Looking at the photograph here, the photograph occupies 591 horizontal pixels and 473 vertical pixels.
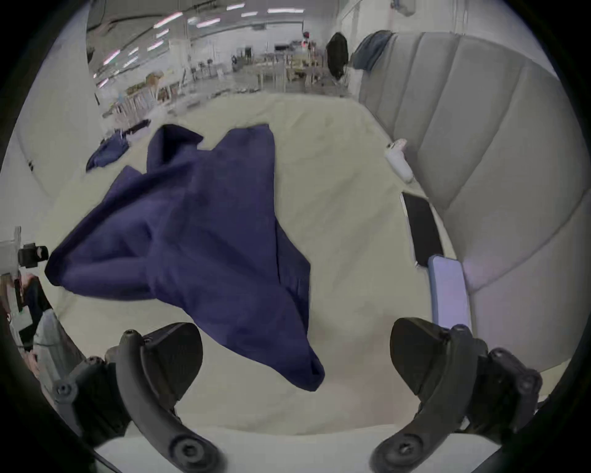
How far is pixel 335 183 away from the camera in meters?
0.292

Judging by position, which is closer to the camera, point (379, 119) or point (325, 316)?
point (325, 316)

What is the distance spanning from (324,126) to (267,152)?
225 millimetres

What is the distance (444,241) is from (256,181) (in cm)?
34.1

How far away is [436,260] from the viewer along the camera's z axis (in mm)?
206

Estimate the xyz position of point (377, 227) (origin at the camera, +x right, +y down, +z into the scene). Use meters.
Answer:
(0.123, -0.015, 0.245)

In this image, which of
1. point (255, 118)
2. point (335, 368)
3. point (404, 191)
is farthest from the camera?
point (255, 118)

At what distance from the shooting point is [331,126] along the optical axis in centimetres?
43.4

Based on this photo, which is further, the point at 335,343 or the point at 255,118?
the point at 255,118

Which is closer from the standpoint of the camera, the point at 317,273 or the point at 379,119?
the point at 317,273

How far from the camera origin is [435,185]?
0.859 ft

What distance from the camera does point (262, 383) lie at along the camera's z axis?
0.451 ft

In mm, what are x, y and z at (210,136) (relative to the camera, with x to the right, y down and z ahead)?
(-232, -275, 392)

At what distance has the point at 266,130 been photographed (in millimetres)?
392

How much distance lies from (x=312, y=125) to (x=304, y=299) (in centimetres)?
45.3

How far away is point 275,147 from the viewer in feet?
1.145

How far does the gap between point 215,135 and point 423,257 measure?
54.0 cm

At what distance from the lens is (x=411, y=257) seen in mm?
219

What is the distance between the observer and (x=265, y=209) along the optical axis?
0.247m

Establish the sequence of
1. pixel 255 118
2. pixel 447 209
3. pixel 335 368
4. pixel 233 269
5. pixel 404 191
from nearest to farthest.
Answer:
pixel 335 368
pixel 233 269
pixel 447 209
pixel 404 191
pixel 255 118

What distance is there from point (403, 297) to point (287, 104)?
0.707m

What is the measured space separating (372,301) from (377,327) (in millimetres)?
32

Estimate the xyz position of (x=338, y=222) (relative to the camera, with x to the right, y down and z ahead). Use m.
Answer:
(0.061, -0.021, 0.247)
